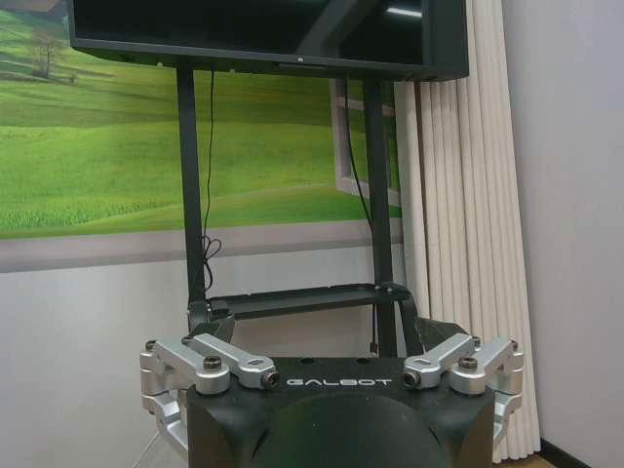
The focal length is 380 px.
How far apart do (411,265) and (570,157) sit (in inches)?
20.52

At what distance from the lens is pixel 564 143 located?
1.052m

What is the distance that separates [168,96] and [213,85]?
0.128 metres

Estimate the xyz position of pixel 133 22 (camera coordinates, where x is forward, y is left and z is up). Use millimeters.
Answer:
(793, 367, 450)

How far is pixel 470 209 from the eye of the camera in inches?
44.51

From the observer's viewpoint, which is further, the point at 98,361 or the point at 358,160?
the point at 358,160

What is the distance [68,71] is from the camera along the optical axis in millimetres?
996

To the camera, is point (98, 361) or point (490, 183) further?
point (490, 183)

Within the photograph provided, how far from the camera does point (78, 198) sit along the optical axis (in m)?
1.000

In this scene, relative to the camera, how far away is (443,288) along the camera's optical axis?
1.104m

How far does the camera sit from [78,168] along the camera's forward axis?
1.001 metres

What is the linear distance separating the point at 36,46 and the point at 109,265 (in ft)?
1.960

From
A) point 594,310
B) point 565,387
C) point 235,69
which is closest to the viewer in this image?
point 235,69

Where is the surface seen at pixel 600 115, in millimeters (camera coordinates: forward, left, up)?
(956, -740, 308)

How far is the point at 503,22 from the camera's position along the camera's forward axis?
1204mm

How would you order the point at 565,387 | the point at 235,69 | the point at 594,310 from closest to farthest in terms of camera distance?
the point at 235,69 < the point at 594,310 < the point at 565,387

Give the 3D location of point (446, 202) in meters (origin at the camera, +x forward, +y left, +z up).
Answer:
(1.112, -0.404, 0.101)

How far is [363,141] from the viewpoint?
1189mm

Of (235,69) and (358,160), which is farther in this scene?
(358,160)

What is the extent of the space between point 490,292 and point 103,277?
110.5 cm

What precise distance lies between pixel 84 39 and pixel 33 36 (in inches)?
13.77

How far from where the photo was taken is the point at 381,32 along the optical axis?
960 millimetres

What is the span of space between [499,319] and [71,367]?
121.5 cm
